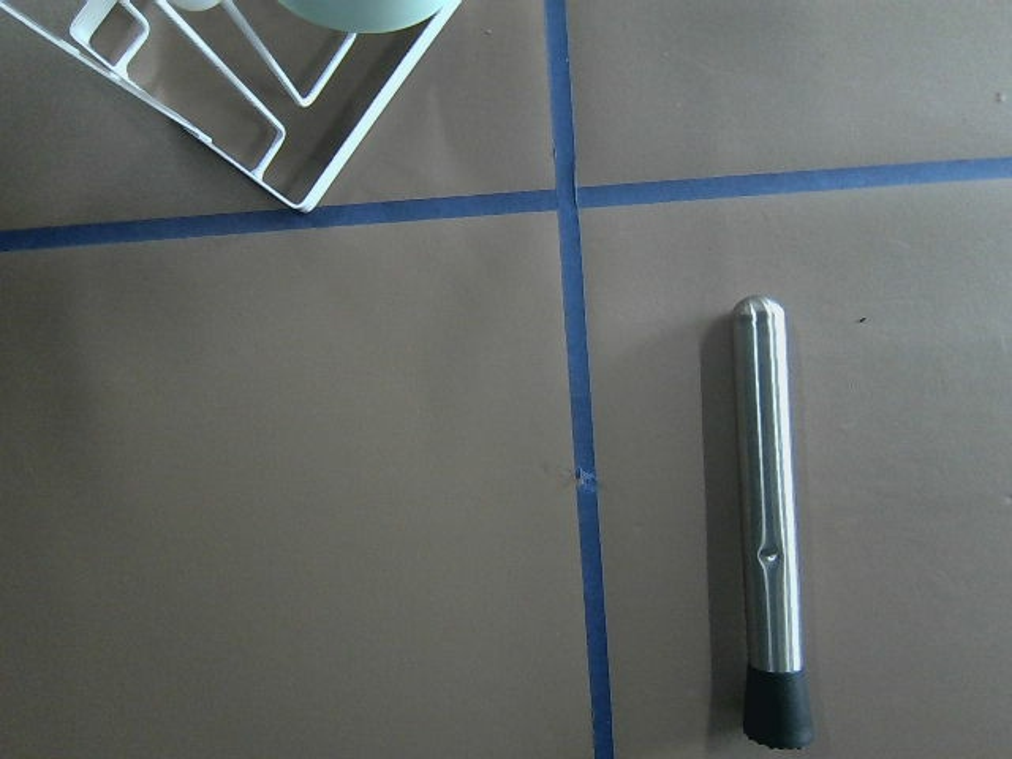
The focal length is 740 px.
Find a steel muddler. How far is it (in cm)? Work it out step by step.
Position in the image: (769, 524)
Endpoints: (742, 523), (798, 522)
Apparent span = √((798 - 742)² + (523 - 522)²) = 56 px
Physical span ≈ 2.6 cm
Distance = focal length · physical span / apparent span = 740 · 2.6 / 56 = 34.4 cm
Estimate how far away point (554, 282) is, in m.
0.345
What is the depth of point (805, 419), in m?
0.351
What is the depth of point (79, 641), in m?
0.356
